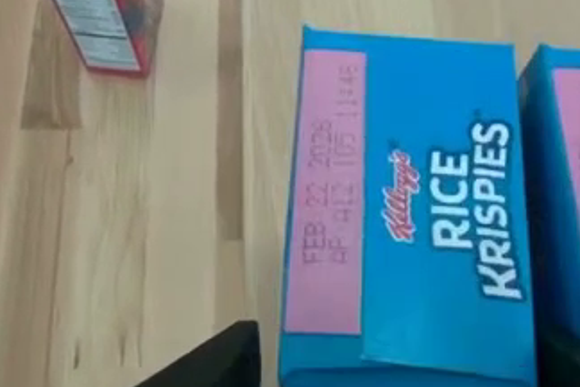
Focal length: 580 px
Seen from my wrist camera, is the blue cereal box @ [407, 292] above or below my line, and how far? Say it as you would aloud. up by two centimetres
